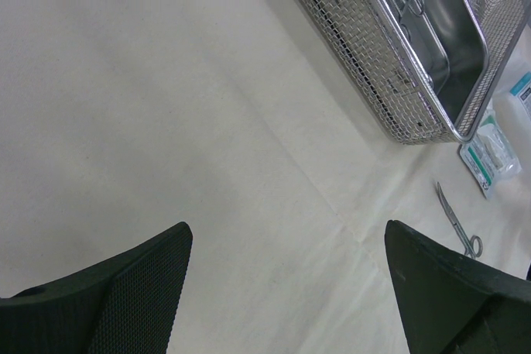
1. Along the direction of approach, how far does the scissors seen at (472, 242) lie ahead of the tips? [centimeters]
13.9 cm
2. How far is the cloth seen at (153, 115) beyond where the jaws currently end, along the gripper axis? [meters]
0.091 m
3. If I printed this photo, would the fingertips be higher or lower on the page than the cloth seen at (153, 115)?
lower
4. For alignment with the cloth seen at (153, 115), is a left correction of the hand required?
yes
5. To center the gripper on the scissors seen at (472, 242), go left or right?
right
